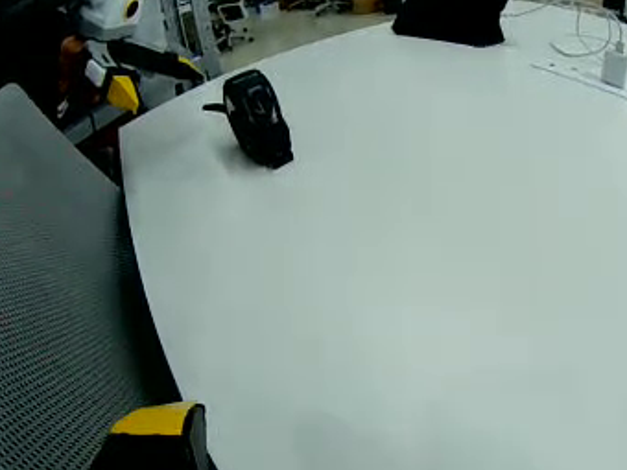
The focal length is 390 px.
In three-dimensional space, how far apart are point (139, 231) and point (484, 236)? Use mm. about 319mm
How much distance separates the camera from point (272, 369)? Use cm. about 22.2cm
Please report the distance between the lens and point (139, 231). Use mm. about 371mm
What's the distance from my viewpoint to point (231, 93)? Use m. about 0.371m
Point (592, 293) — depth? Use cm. about 19.5cm
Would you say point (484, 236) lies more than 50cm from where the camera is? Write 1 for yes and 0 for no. 0
